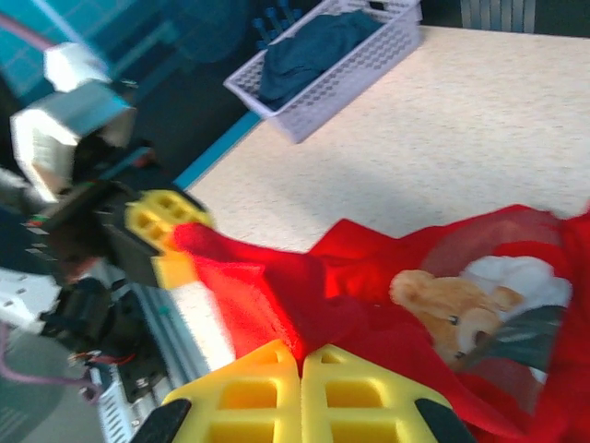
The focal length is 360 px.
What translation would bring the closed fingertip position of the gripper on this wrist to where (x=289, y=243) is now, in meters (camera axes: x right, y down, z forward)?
(-0.012, -0.008, 0.451)

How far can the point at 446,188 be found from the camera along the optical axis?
1.555 feet

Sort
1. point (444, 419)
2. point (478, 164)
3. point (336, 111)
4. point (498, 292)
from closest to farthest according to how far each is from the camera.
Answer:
point (444, 419), point (498, 292), point (478, 164), point (336, 111)

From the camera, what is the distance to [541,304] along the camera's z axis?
307 mm

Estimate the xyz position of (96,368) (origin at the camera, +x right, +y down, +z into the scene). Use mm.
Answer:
(-321, 230, 573)

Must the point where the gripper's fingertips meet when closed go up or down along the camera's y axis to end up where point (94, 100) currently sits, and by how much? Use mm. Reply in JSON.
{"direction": "up", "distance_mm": 96}

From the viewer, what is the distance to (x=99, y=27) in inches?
24.42

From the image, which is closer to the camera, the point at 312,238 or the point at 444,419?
the point at 444,419

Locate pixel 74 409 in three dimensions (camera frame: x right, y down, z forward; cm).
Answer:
(-33.9, 28.1, 54.5)

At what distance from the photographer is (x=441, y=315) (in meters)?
0.36

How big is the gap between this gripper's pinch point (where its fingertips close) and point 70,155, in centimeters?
15.6

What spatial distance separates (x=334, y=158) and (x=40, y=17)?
52.5 centimetres

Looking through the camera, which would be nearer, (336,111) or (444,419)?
(444,419)

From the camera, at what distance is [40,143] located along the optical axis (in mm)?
176

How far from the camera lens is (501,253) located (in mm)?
354

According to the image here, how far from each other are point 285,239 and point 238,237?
9.4 centimetres

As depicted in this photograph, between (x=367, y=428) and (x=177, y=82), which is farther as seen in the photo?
(x=177, y=82)

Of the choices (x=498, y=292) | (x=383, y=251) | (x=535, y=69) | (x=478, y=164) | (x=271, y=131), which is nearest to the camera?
(x=498, y=292)

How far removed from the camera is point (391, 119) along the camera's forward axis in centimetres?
59.8

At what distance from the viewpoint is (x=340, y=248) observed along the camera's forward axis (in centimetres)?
48.2

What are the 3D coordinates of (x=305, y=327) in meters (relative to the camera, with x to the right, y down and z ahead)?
(0.002, 0.025, 0.088)

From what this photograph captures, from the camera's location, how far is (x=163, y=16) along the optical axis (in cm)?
66.5

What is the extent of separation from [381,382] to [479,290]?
33.0 centimetres

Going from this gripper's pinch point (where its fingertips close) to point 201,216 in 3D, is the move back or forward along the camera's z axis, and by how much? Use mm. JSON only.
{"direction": "forward", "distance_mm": 141}

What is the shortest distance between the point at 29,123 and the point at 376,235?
0.39 metres

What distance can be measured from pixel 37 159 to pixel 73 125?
41mm

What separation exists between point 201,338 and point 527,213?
0.44 metres
